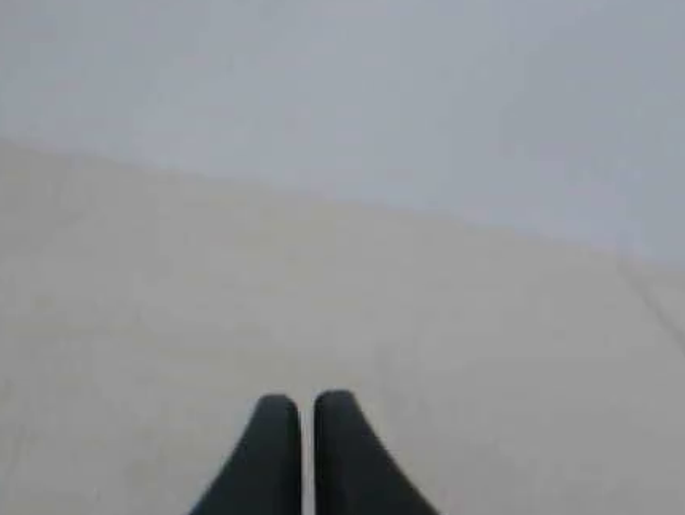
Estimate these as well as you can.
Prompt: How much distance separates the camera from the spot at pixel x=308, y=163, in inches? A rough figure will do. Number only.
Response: 27

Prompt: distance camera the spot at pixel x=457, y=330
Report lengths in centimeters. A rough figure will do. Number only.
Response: 59

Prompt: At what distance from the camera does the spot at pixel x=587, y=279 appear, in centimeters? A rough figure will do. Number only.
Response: 72

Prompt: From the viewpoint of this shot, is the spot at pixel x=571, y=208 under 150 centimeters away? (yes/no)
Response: Yes

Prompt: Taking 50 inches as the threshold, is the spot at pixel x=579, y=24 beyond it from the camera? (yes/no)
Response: No

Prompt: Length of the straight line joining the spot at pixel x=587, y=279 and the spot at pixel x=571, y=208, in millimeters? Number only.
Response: 66

